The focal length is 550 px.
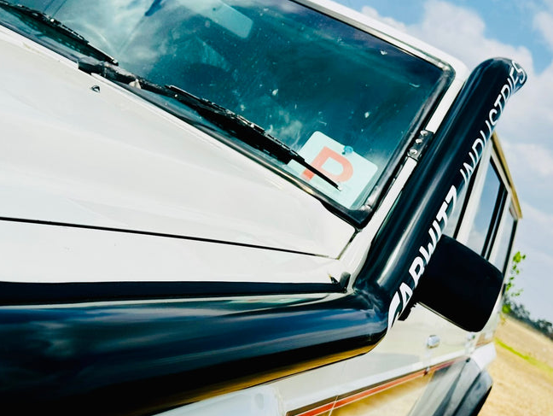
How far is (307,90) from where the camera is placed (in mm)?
1869

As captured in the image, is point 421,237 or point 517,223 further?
point 517,223

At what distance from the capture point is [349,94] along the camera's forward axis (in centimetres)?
188

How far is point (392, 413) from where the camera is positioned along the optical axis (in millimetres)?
2224

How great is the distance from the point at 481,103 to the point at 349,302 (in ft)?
2.28

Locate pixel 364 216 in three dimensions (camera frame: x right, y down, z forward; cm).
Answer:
(25, 2, 161)

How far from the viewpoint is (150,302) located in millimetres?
707

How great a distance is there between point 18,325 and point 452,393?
3173 mm

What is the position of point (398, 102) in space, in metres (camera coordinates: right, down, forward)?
(0.41, -0.36, 1.90)

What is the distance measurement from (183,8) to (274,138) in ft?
2.23

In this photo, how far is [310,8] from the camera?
213 centimetres

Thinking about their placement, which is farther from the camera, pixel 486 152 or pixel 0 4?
pixel 486 152

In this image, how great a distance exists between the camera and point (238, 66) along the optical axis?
6.14 ft

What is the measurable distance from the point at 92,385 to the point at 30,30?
55.6 inches

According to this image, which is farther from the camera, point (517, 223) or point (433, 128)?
point (517, 223)

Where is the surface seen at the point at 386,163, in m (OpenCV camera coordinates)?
(0.34, -0.14, 1.76)

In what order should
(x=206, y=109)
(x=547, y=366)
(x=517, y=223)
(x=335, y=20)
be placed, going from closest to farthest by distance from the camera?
1. (x=206, y=109)
2. (x=335, y=20)
3. (x=517, y=223)
4. (x=547, y=366)

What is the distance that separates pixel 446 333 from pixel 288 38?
1576 mm

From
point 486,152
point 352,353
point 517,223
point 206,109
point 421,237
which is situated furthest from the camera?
point 517,223

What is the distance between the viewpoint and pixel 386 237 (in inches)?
53.3

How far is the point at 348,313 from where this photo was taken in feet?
3.65

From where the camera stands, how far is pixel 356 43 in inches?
79.5

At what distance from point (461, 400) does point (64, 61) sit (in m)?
2.94
